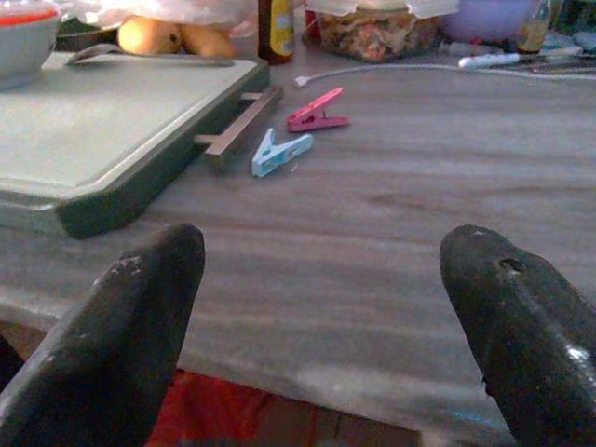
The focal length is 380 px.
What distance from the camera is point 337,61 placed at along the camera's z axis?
1.466ft

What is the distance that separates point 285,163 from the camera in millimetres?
248

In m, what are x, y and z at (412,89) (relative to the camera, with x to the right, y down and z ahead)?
(0.106, -0.128, 0.364)

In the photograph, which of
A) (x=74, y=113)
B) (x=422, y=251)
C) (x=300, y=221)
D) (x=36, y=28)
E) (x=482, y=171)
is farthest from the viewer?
(x=36, y=28)

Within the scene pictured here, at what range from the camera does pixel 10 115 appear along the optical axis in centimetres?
26.7

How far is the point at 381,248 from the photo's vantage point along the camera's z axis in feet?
0.60

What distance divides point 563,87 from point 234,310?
15.27 inches

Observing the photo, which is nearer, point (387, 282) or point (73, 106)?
point (387, 282)

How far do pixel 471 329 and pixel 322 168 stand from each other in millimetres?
171

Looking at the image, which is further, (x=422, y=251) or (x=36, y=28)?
(x=36, y=28)

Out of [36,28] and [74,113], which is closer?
[74,113]

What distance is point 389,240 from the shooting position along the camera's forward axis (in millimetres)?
186

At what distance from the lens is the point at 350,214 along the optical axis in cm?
20.3

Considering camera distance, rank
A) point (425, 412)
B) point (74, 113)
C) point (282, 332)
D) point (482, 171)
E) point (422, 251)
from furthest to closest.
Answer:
point (74, 113) → point (482, 171) → point (422, 251) → point (282, 332) → point (425, 412)

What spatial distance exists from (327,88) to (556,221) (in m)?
0.24

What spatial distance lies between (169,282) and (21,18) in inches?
13.59

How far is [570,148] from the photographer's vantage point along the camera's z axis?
261mm

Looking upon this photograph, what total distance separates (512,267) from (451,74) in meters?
0.38

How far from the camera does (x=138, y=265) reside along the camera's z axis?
0.07 metres

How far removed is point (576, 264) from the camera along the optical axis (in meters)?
0.17

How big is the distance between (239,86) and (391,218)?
19.3cm

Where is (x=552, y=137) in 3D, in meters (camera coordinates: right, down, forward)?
(0.183, -0.062, 0.275)

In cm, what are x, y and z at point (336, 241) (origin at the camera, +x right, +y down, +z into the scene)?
(1.7, 0.9, 18.6)
